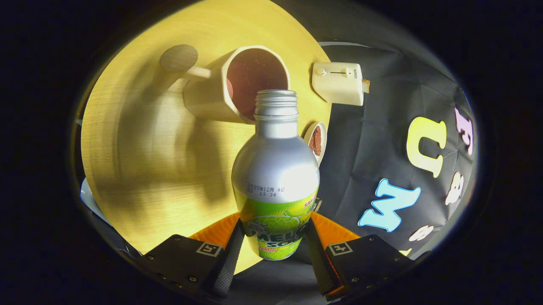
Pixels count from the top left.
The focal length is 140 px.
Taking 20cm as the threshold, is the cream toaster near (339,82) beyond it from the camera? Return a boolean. True
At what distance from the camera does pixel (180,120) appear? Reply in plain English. The camera is 16.2cm from pixel (180,120).
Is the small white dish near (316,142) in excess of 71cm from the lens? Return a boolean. False
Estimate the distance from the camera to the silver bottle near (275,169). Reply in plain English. Approximately 7.8cm.
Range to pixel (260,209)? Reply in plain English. About 8.5cm.
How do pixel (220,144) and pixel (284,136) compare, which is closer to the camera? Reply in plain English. Pixel (284,136), it seems.
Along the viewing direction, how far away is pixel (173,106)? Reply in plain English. Approximately 14.6cm.
